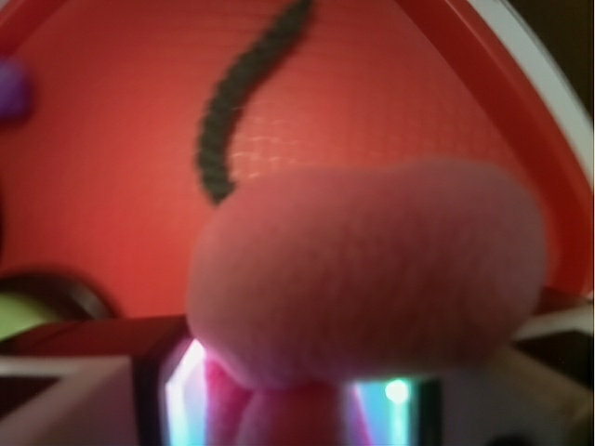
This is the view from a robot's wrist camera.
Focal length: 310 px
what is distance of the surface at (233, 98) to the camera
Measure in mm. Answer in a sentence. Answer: In camera coordinates, the surface at (233, 98) has a depth of 126 millimeters.
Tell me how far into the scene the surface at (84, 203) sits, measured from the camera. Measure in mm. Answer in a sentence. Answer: The distance from the camera to the surface at (84, 203) is 138 millimeters.
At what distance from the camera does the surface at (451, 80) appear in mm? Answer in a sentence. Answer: The surface at (451, 80) is at a depth of 134 millimeters.
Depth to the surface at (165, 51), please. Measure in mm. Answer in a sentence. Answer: The distance from the camera to the surface at (165, 51) is 134 millimeters.
